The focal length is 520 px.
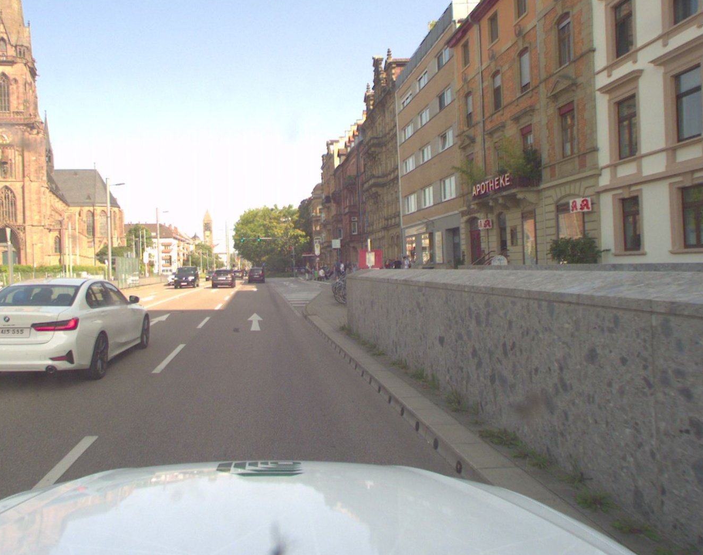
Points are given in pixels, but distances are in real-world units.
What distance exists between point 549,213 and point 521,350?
22098mm

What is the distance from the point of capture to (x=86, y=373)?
6.26 meters

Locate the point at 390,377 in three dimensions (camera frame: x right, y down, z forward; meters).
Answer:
(0.43, 1.27, 6.94)

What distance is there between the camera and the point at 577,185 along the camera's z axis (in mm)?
22932

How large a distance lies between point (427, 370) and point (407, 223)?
132 ft

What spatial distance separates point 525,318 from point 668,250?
17.0 metres

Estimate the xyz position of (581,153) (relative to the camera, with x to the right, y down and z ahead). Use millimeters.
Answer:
(8725, -4860, 22484)

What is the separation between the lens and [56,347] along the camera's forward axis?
215 inches

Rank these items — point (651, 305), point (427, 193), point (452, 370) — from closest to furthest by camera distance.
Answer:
point (651, 305)
point (452, 370)
point (427, 193)

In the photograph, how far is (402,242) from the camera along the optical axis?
1884 inches

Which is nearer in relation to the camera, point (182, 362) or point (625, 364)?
point (625, 364)

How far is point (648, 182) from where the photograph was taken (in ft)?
63.8

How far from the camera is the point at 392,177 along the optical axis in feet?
164

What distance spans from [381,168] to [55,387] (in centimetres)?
4986

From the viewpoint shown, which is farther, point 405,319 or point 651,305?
point 405,319

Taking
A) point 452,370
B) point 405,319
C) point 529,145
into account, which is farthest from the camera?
point 529,145

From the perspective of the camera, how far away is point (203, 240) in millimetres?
67502

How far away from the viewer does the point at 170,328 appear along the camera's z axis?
13122 millimetres

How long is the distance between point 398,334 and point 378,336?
1.29 m

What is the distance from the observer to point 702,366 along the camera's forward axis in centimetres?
275

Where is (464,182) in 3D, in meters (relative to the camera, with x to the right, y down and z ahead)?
(6.03, -5.36, 31.24)

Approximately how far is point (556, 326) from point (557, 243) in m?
19.5
